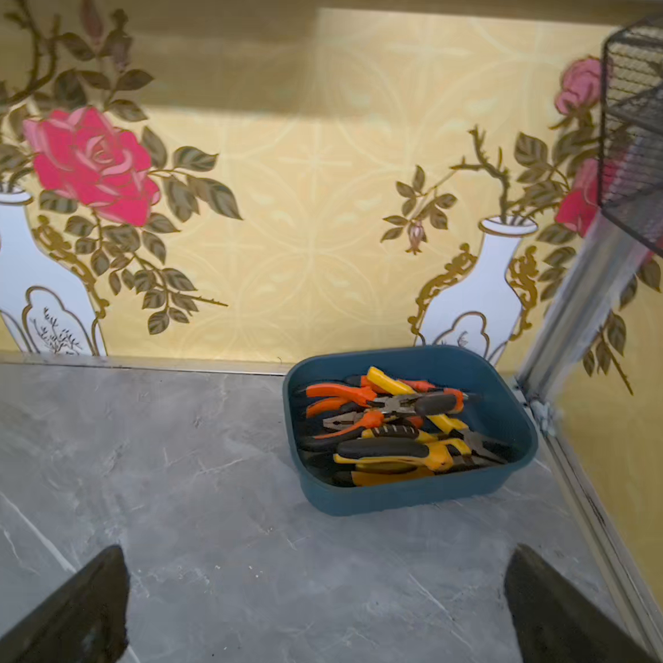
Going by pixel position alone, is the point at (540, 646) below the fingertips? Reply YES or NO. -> YES
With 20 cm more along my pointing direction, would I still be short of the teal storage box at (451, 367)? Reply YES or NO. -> YES
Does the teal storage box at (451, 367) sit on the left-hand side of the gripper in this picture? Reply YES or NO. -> NO
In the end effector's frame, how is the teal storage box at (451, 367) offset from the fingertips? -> right: 17.2 cm, down: 14.7 cm, forward: 35.0 cm
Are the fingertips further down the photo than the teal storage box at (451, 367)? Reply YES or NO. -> YES
